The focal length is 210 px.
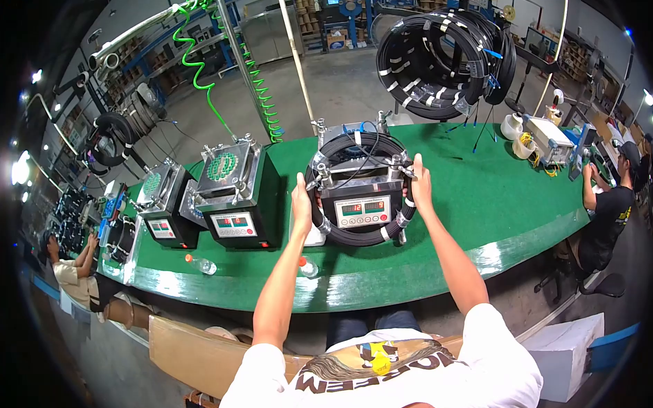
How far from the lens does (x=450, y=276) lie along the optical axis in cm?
37.9

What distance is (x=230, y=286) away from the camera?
2.240ft

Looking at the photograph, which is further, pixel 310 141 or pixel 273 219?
pixel 310 141

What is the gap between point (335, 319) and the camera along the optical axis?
2.327ft

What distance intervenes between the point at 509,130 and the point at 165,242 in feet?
5.808

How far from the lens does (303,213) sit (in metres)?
0.509

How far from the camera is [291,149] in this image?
941mm

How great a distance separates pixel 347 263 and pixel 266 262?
0.278 metres

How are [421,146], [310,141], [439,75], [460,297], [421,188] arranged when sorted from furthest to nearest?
[310,141], [421,146], [439,75], [421,188], [460,297]

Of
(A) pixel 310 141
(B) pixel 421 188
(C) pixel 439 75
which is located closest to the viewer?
(B) pixel 421 188

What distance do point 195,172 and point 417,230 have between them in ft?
3.577

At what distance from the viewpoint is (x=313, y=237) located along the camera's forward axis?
67.6cm

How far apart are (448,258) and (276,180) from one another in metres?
0.653

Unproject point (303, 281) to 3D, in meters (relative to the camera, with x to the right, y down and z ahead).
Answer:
(-0.077, 0.249, 0.648)

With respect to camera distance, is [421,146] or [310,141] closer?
[421,146]

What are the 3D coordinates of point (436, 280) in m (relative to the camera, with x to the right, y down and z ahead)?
(0.338, 0.245, 0.568)

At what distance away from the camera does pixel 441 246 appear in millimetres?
413

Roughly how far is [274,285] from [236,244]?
13.70 inches

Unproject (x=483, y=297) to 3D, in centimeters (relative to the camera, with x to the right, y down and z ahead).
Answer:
(31.1, 19.8, 31.4)

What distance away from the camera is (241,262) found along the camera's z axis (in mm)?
710

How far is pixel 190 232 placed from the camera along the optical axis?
0.742 m

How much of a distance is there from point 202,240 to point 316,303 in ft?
1.804
